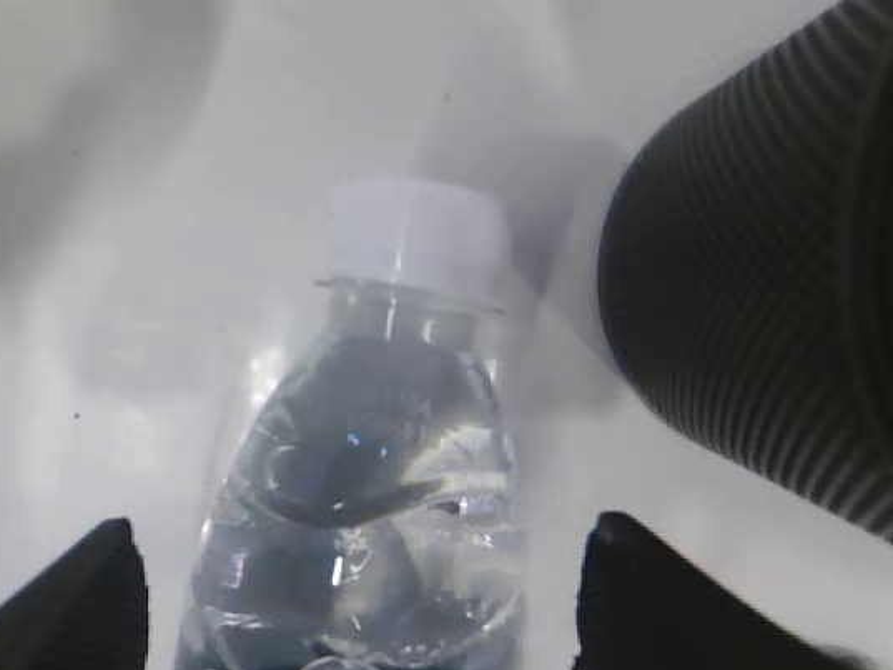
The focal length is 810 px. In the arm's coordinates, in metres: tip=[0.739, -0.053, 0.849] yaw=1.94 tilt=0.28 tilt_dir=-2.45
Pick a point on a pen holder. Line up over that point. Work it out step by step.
Pen holder: pixel (762, 251)
Going straight down, the gripper lands at: (357, 535)
Offset right in the image ~ 0.047 m
Offset up in the image ~ 0.042 m
Image right, in the arm's axes = (cos(yaw), sin(yaw)) = (cos(1.94), sin(1.94)) = (-0.361, 0.933)
Image up, in the arm's axes = (-sin(yaw), cos(yaw)) = (-0.933, -0.361)
Move = offset right * image right + offset up * image up = 0.047 * (-0.361, 0.933) + 0.042 * (-0.933, -0.361) = (-0.056, 0.029) m
Goal = tip + move = (0.739, -0.053) + (-0.056, 0.029) = (0.683, -0.024) m
Distance to move = sqrt((-0.056)**2 + 0.029**2) = 0.063 m
Already lined up (within 0.02 m)? 0.063 >= 0.02, so no
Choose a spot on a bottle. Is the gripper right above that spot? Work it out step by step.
Bottle: pixel (368, 581)
Going straight down, the gripper lands at: (357, 535)
Offset right in the image ~ 0.002 m
Offset up in the image ~ -0.007 m
Image right, in the arm's axes = (cos(yaw), sin(yaw)) = (cos(1.94), sin(1.94)) = (-0.361, 0.933)
Image up, in the arm's axes = (-sin(yaw), cos(yaw)) = (-0.933, -0.361)
Move = offset right * image right + offset up * image up = 0.002 * (-0.361, 0.933) + (-0.007) * (-0.933, -0.361) = (0.006, 0.004) m
Goal = tip + move = (0.739, -0.053) + (0.006, 0.004) = (0.745, -0.049) m
Distance to move = sqrt(0.006**2 + 0.004**2) = 0.007 m
Lined up (within 0.02 m)? 0.007 < 0.02, so yes
